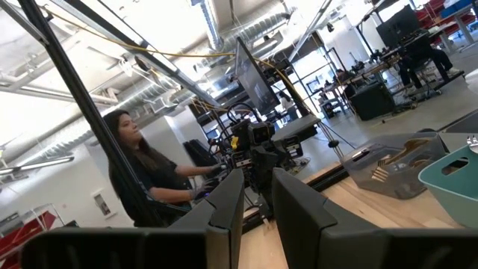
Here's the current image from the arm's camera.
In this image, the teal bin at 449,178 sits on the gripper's right.
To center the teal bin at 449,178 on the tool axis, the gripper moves 0.325 m right and 0.141 m down.
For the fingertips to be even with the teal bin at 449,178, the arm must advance 0.237 m.
